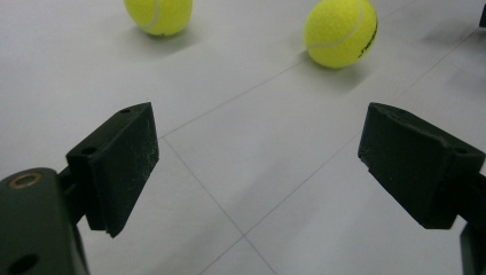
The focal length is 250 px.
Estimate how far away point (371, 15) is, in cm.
21.1
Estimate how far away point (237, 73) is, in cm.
22.7
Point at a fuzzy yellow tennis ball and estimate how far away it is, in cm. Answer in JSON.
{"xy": [342, 24], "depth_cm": 20.7}
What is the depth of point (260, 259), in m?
0.131
